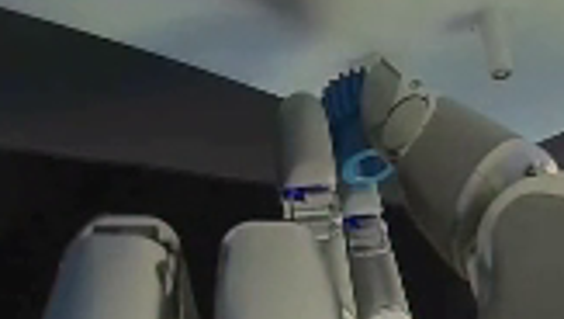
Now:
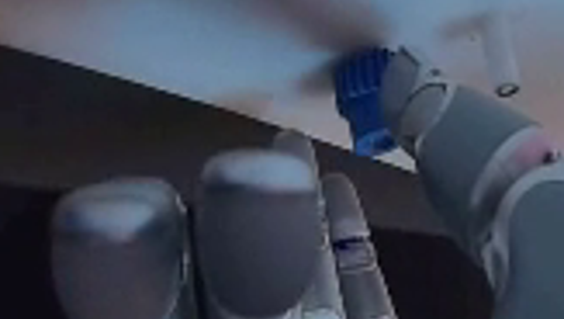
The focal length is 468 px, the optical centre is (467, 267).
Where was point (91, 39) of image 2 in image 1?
[156, 28]
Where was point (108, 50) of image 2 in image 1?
[169, 37]
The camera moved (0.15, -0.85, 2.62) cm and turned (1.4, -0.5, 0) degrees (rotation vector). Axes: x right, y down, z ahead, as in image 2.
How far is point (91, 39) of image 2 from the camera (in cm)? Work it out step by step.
In image 1: (156, 28)
Lens distortion: too large to triangulate
Estimated depth ≈ 8.2 cm
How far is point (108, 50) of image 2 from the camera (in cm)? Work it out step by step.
In image 1: (169, 37)
Lens distortion: too large to triangulate
Estimated depth ≈ 8.8 cm
